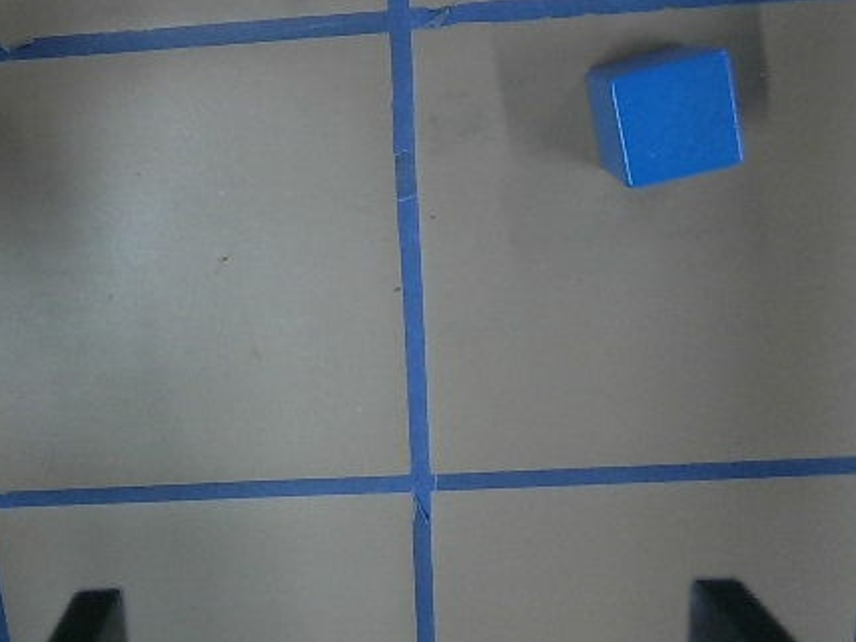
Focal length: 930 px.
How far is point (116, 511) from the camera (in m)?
0.51
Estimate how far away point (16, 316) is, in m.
0.48
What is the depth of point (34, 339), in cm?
48.4
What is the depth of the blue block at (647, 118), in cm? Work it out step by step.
Physical span ≈ 5.9 cm
Endpoints: (595, 129), (734, 102)
Span in pixels = sqrt((734 - 595)^2 + (129 - 102)^2) = 142 px
Depth = focal length * physical span / span in pixels = 930 * 5.9 / 142 = 38.6 cm
